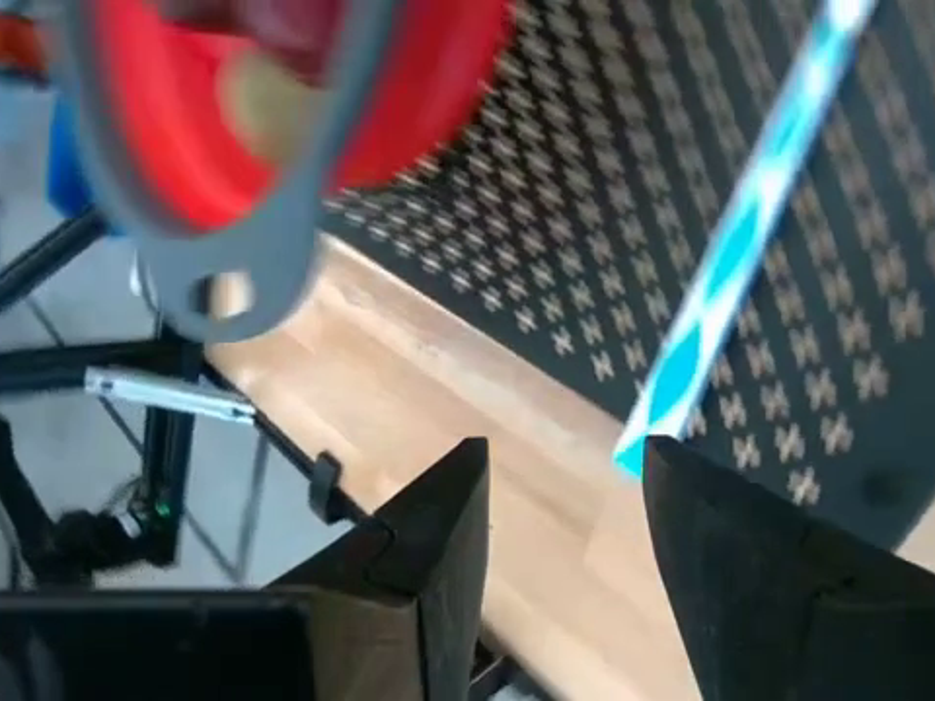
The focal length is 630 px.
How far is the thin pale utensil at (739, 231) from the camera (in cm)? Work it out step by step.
Actual size ≈ 1.2 cm
Edge pixels: (720, 222), (766, 243)
Size in the image = √((766 − 720)² + (243 − 222)²) = 51 px
Depth = focal length × actual size / size in the image = 630 × 1.2 / 51 = 14.8 cm
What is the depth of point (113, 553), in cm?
67.7
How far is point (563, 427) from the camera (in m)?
0.369
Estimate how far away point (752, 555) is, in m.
0.068
